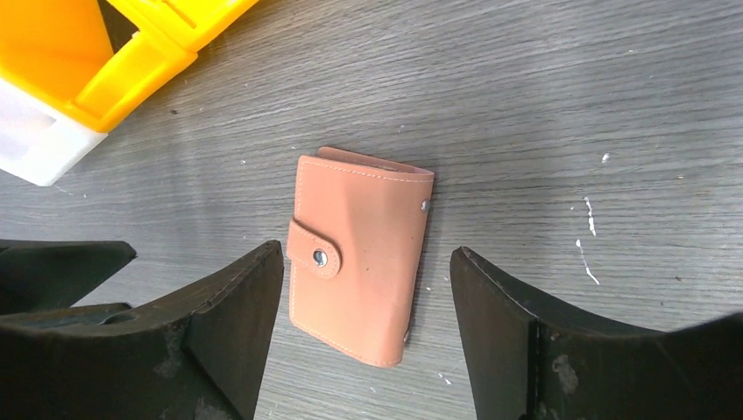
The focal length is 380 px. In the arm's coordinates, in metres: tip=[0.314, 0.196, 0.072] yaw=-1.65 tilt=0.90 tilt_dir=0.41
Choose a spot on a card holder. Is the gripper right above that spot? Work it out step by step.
Card holder: pixel (362, 200)
Spot straight below the gripper: (409, 237)
Error right in the image ≈ -0.024 m
Error up in the image ≈ 0.017 m
Image right, in the arm's axes = (cos(yaw), sin(yaw)) = (cos(-1.65), sin(-1.65)) = (-0.079, -0.997)
Image up, in the arm's axes = (-sin(yaw), cos(yaw)) = (0.997, -0.079)
Move = error right × image right + error up × image up = -0.024 × (-0.079, -0.997) + 0.017 × (0.997, -0.079) = (0.019, 0.023) m
Goal = tip + move = (0.314, 0.196) + (0.019, 0.023) = (0.333, 0.219) m
Distance to move = √(0.019² + 0.023²) = 0.030 m
Lined up (within 0.02 m)? 0.030 ≥ 0.02, so no
